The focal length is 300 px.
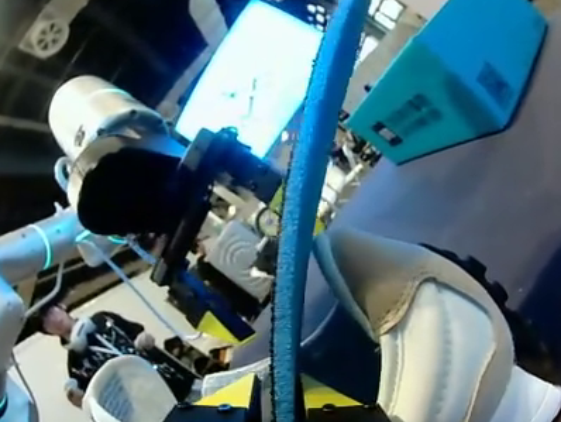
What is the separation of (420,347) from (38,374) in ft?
13.057

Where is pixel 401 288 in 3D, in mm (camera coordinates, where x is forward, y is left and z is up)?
(89, -39, -24)

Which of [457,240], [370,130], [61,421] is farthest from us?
[61,421]

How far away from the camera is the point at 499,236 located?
17.9cm

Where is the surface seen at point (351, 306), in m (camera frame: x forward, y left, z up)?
(0.095, -0.024, -0.032)

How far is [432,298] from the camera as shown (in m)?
0.083

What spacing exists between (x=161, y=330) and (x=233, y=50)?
394.6cm

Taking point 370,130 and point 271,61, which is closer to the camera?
point 370,130

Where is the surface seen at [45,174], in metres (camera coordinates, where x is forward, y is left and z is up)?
(4.198, 4.258, 0.912)

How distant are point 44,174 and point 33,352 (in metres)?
3.233

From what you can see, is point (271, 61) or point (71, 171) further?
point (271, 61)

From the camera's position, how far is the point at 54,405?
6.416ft

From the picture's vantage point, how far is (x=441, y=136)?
37.7cm

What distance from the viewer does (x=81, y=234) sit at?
598 millimetres

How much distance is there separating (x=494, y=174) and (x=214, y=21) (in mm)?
6437

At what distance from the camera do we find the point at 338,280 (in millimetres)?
99

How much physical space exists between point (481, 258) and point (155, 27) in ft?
19.194

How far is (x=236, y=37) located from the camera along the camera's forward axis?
1.556m

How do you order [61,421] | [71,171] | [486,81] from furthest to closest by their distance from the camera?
[61,421] → [486,81] → [71,171]

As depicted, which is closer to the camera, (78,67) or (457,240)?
(457,240)

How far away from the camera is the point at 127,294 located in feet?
14.559

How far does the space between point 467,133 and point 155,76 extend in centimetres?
607.4

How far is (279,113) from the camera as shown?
169.0 cm
